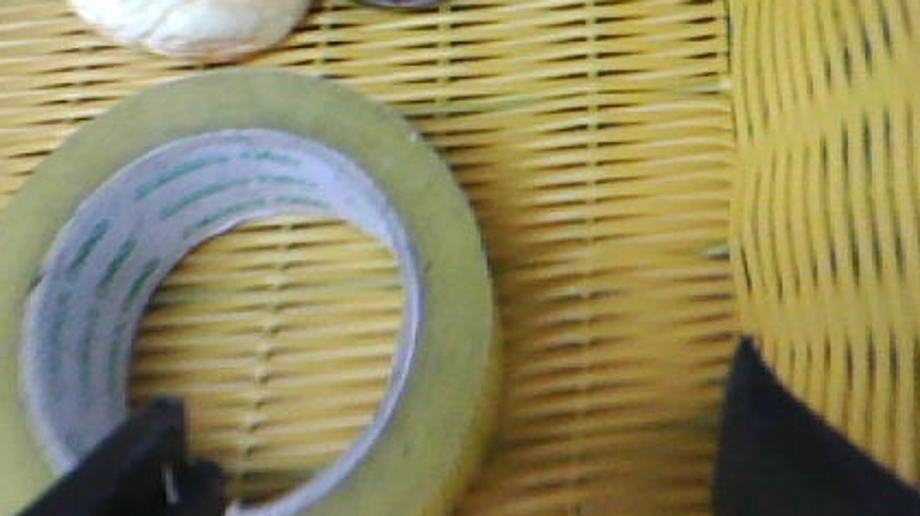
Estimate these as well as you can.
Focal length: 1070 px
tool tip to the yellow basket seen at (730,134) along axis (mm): 163
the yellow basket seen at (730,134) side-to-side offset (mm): right 70
